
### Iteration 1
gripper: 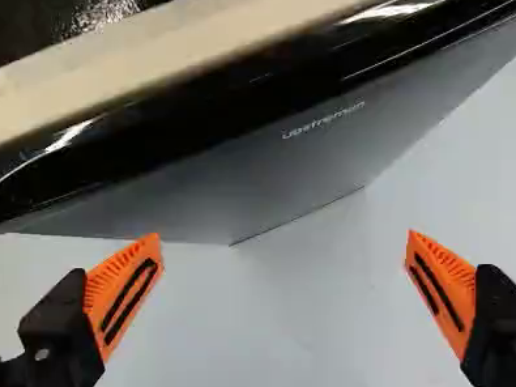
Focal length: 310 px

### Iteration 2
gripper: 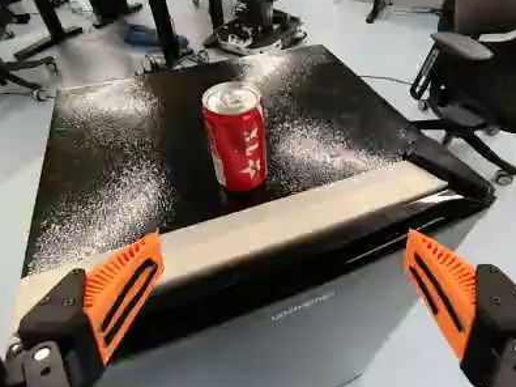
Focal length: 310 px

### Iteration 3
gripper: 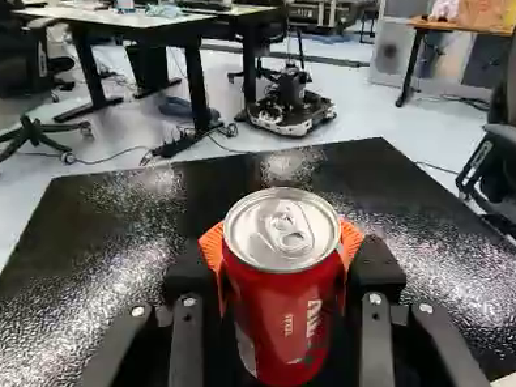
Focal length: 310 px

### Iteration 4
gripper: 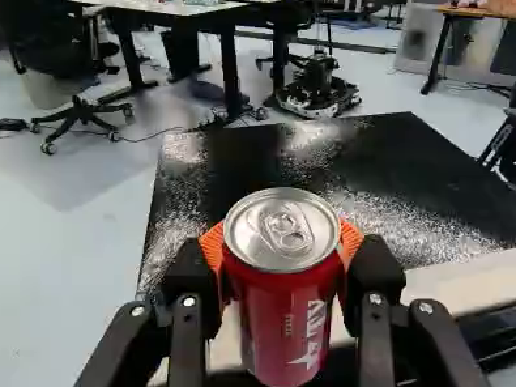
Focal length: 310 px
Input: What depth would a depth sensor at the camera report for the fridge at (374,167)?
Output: 17.1 in
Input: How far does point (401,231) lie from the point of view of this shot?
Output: 13.3 in
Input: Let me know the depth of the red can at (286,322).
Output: 5.9 in
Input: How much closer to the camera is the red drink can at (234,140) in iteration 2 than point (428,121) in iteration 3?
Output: 87.0 in
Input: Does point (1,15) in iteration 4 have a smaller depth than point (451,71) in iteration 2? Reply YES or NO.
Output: NO
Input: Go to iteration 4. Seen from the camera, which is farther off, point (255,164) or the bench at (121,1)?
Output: The bench at (121,1)
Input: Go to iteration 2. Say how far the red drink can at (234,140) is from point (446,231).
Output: 9.7 in
